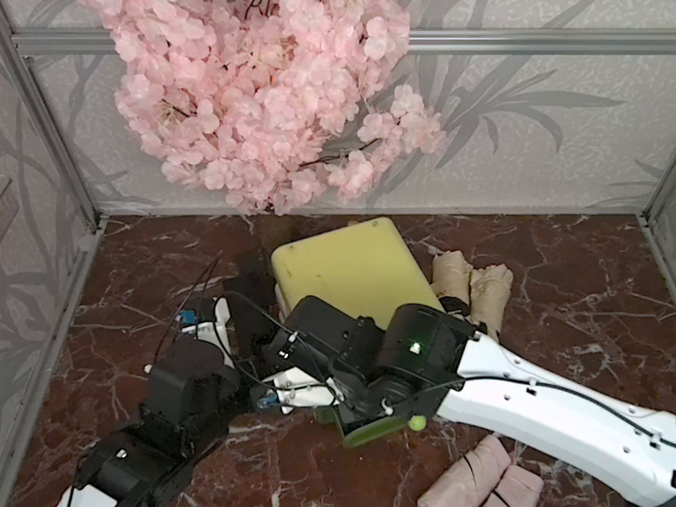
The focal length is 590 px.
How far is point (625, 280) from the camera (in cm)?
112.6
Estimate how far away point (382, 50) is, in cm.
64.2
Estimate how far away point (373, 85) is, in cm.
75.2
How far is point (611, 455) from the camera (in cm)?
43.6
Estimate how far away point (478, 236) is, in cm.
120.1
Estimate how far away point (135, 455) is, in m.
0.545
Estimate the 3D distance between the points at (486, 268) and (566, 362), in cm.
21.2
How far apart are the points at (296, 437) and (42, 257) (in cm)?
59.0
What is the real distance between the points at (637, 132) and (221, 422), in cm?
94.4
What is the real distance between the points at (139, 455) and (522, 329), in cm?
72.2
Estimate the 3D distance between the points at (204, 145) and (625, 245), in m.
0.874
